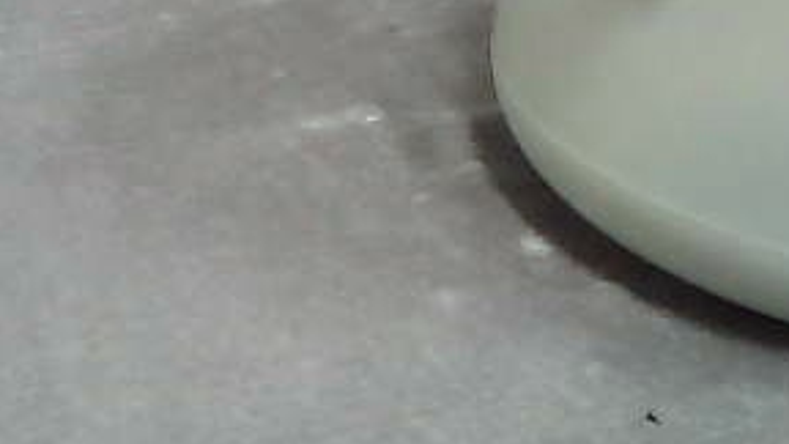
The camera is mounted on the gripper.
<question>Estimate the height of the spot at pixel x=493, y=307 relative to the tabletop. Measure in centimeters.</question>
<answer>It's 0.0 centimeters up.</answer>
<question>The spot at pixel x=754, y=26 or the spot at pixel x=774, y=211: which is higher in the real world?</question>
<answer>It's the spot at pixel x=754, y=26.</answer>
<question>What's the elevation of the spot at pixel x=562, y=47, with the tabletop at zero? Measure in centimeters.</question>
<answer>It's 6.2 centimeters up.</answer>
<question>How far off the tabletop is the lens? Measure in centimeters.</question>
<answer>It's 20.1 centimeters up.</answer>
